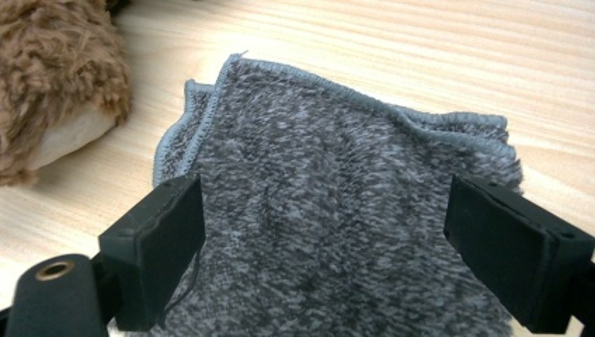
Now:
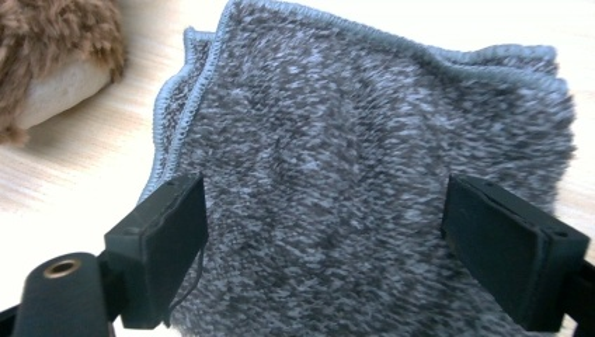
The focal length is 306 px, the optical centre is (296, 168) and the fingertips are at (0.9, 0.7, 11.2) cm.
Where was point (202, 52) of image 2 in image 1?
[201, 102]
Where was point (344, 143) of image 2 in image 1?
[326, 193]
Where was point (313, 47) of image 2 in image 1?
[301, 104]
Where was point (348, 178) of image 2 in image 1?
[328, 225]
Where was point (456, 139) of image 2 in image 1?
[425, 192]
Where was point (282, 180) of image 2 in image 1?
[269, 226]
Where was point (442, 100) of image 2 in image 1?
[413, 156]
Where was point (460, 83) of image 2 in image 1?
[428, 143]
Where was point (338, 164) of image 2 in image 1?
[320, 213]
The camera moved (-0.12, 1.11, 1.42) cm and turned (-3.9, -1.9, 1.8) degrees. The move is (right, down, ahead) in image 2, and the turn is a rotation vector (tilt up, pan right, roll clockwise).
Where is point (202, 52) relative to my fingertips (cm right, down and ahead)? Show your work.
Same point in image 1: (201, 102)
Lens distortion: small
Without the rotation = (201, 102) rotated by (3.9, 1.9, -1.8) degrees = (208, 84)
Disparity in y = 84 - 52 = 32 px
Pixels from centre = 84 - 168 = -84 px
Depth = (focal length * move down - pixels from centre * move ahead) / disparity = (306 * 1.11 - (-84) * 1.42) / 32 = (339.66 - (-119.28)) / 32 = 458.94 / 32 = 14.3 cm
Right of the camera = (x - centre x) * depth / focal length = (202 - 296) * 14.3 / 306 = -4.4 cm
Down from the camera = (y - centre y) * depth / focal length = (52 - 168) * 14.3 / 306 = -5.4 cm
Offset = (right, down, depth) - fingertips = (-4.4, -5.4, 14.3) - (0.9, 0.7, 11.2) = (-5.3, -6.1, 3.1) cm
Between the fingers? no
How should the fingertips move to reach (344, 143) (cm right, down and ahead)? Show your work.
Same point in image 1: (326, 193)
Lens distortion: small
Without the rotation = (326, 193) rotated by (3.9, 1.9, -1.8) degrees = (337, 171)
Disparity in y = 171 - 143 = 28 px
Pixels from centre = 171 - 168 = 3 px
Depth = (focal length * move down - pixels from centre * move ahead) / disparity = (306 * 1.11 - 3 * 1.42) / 28 = (339.66 - 4.26) / 28 = 335.4 / 28 = 12.0 cm
Right of the camera = (x - centre x) * depth / focal length = (344 - 296) * 12.0 / 306 = 1.9 cm
Down from the camera = (y - centre y) * depth / focal length = (143 - 168) * 12.0 / 306 = -1.0 cm
Offset = (right, down, depth) - fingertips = (1.9, -1.0, 12.0) - (0.9, 0.7, 11.2) = (1.0, -1.7, 0.8) cm
Between the fingers? maybe
